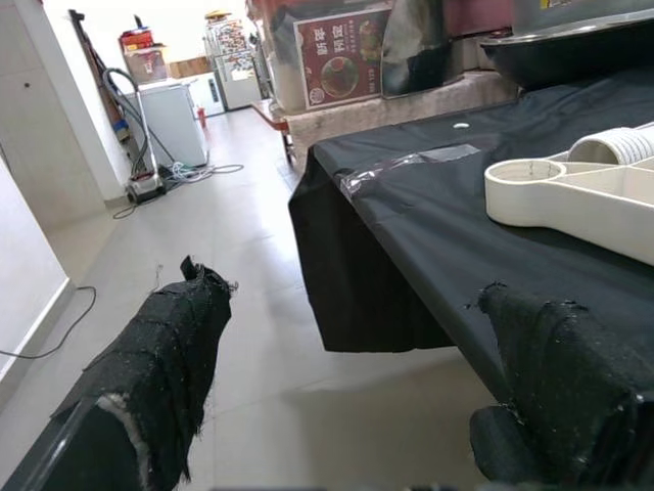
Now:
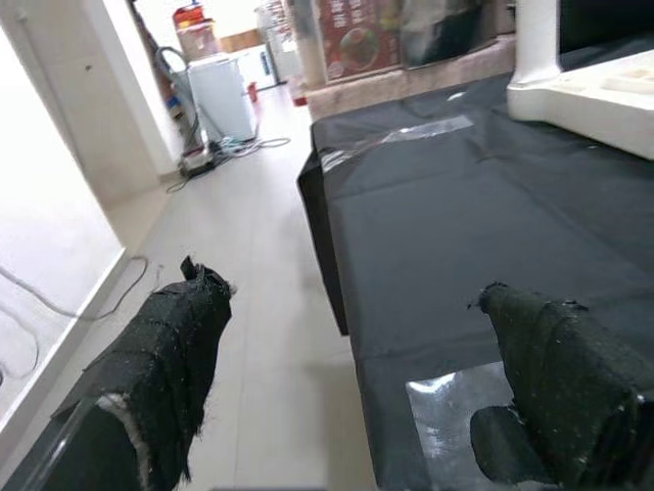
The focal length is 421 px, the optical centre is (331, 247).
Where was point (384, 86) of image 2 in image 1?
[365, 113]
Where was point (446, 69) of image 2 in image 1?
[422, 99]
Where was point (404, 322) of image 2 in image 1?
hidden
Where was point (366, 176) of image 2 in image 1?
[404, 196]
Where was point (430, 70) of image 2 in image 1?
[407, 100]
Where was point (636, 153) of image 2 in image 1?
out of view
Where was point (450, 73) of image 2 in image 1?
[425, 103]
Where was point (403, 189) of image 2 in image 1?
[451, 208]
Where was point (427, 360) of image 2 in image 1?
hidden
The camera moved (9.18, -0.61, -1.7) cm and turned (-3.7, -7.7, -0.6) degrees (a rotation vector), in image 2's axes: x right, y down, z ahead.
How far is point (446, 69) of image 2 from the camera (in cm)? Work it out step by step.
Match in image 1: (422, 99)
Lens distortion: small
With the camera's turn undone = (422, 99) rotated by (3.7, 7.7, 0.6) degrees = (488, 62)
Disparity in x = 488 - 446 = 42 px
Pixels from centre = 488 - 331 = 157 px
Depth = (focal length * move right - pixels from centre * move ahead) / disparity = (421 * 9.18 - 157 * (-1.7)) / 42 = (3864.78 - (-266.9)) / 42 = 4131.68 / 42 = 98.4 cm
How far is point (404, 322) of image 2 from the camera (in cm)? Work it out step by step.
Match in image 1: hidden, so can't triangulate
Depth by eye: about 21.8 cm
